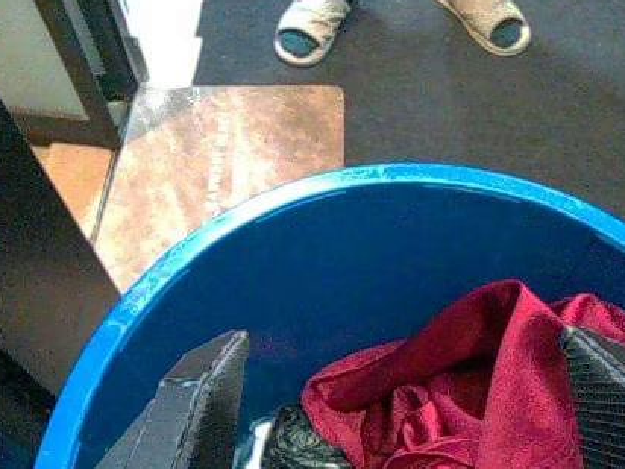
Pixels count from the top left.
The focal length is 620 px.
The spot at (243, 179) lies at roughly 105.2 cm from the camera.
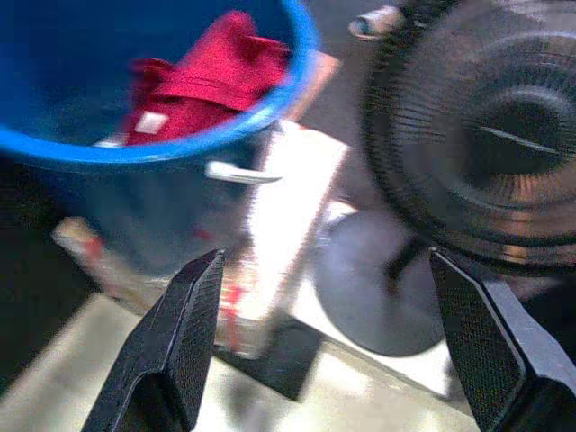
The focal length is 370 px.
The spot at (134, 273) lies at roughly 52.3 cm from the camera.
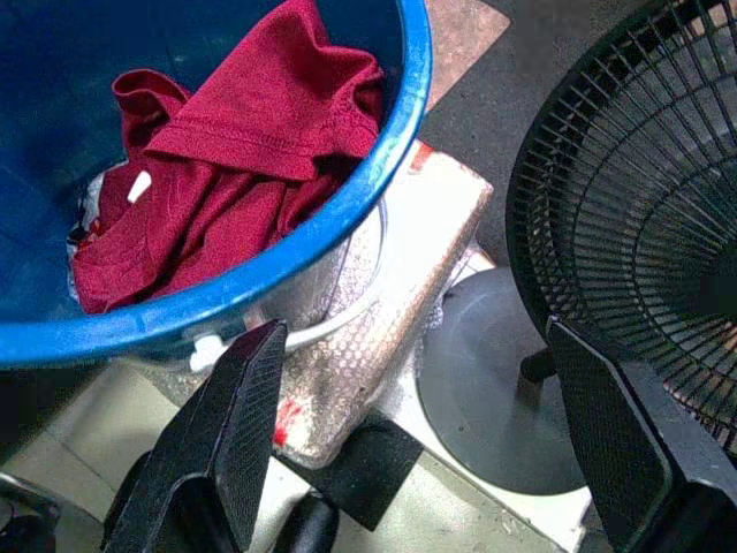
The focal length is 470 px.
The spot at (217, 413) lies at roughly 7.7 cm from the camera.
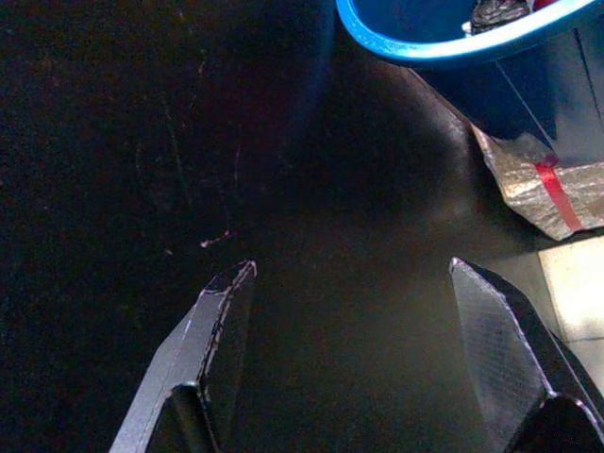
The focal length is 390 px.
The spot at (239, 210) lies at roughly 20.0 cm from the camera.
